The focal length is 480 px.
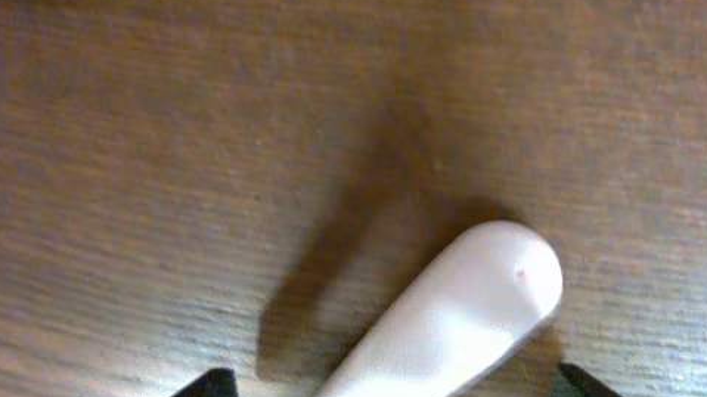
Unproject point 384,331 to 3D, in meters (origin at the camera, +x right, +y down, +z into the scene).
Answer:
(0.006, 0.026, 0.092)

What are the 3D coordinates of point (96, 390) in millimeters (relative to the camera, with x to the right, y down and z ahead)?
(-59, 45, 114)

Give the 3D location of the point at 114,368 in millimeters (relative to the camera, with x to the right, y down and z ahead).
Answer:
(-54, 39, 112)

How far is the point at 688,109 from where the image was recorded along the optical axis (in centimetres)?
7.8

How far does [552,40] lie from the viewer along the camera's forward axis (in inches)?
3.19

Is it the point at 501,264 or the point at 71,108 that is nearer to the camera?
the point at 501,264

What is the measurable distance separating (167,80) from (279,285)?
0.149 ft

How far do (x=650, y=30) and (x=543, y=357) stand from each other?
2.48 inches

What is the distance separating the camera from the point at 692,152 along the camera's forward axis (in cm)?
7.9

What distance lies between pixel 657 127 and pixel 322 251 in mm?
66

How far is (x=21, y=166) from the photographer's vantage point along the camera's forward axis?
0.107m

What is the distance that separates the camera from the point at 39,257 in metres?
0.110

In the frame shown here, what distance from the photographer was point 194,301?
0.343ft

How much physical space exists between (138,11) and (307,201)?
4.8cm

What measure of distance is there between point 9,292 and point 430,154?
99 mm

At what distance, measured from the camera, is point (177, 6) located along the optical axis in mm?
94

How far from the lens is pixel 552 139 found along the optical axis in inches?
3.30

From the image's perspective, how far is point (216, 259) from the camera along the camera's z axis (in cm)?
10.2

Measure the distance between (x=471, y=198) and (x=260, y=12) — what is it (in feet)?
0.169
